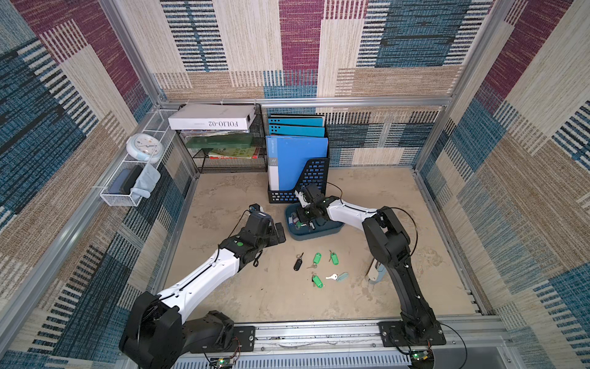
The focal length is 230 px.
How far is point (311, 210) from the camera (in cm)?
88.7
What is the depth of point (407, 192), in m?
1.133
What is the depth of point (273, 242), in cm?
76.3
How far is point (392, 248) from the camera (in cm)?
59.5
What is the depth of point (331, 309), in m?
0.811
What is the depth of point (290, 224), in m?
1.018
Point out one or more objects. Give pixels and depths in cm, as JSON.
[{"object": "black fob key", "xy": [298, 264], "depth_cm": 91.3}, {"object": "solid green tag key", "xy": [316, 280], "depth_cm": 86.6}]
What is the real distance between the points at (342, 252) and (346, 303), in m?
0.184
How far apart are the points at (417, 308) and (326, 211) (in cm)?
37.1
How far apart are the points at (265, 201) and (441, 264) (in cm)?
77.0
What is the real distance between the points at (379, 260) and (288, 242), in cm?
42.4
